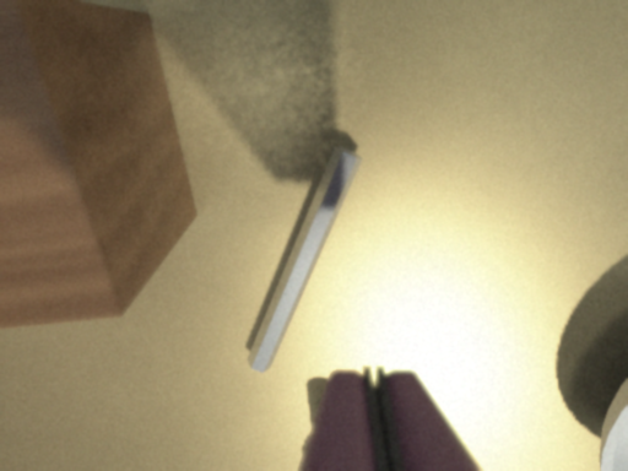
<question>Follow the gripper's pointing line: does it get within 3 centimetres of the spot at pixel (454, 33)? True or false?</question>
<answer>False.</answer>
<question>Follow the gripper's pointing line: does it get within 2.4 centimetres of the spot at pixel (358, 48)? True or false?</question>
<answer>False.</answer>
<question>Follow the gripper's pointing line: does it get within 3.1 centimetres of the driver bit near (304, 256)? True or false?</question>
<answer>True.</answer>
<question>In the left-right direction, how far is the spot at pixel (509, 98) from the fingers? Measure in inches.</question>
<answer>1.4 inches to the right.</answer>
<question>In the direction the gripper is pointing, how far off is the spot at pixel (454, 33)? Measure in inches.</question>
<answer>1.8 inches.</answer>
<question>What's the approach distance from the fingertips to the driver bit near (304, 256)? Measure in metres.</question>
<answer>0.040 metres.</answer>
